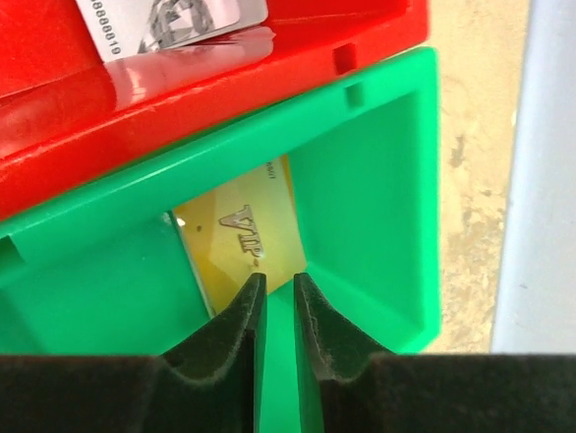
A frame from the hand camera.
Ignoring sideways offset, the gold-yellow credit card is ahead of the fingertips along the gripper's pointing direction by 44 millimeters.
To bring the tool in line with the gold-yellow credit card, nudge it left.
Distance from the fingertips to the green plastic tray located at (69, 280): 82 millimeters.
